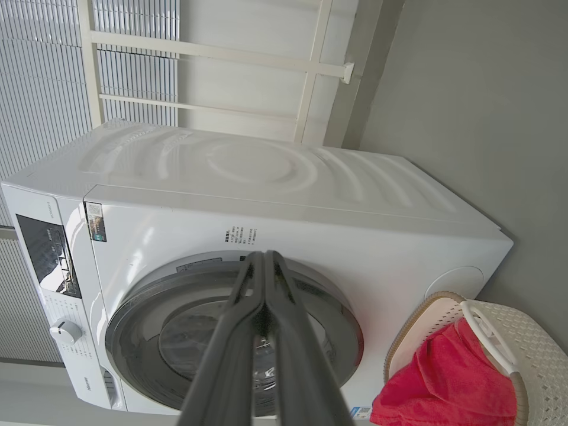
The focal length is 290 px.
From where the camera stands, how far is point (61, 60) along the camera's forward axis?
110.3 centimetres

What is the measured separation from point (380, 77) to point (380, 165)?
1.726ft

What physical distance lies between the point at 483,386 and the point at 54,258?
670 millimetres

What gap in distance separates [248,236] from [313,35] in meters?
1.05

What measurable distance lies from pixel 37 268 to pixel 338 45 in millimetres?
1289

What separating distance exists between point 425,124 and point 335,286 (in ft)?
1.86

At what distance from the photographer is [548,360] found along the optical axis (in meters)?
0.36

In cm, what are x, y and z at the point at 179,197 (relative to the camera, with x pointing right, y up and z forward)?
(-15.9, 2.3, 43.2)

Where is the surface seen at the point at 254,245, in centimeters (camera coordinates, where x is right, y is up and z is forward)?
(-4.7, -4.9, 44.0)

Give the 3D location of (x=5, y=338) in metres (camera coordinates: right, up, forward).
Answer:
(-1.831, -0.818, 1.651)

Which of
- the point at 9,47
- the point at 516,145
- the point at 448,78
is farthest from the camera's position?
the point at 9,47

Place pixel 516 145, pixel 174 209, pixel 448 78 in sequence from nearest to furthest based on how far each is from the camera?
pixel 174 209 → pixel 516 145 → pixel 448 78

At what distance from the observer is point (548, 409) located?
32.5cm

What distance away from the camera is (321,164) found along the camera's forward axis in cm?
68.0

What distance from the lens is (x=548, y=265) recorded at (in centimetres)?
47.0

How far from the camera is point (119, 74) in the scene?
3.522ft

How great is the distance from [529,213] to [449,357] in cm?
27.1

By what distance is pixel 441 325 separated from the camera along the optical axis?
1.757 ft

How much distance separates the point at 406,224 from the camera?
478mm

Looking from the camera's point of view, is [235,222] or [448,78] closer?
[235,222]

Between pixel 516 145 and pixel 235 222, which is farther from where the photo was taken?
pixel 516 145

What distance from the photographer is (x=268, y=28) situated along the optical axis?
45.38 inches

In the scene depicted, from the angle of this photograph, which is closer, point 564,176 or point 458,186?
point 564,176
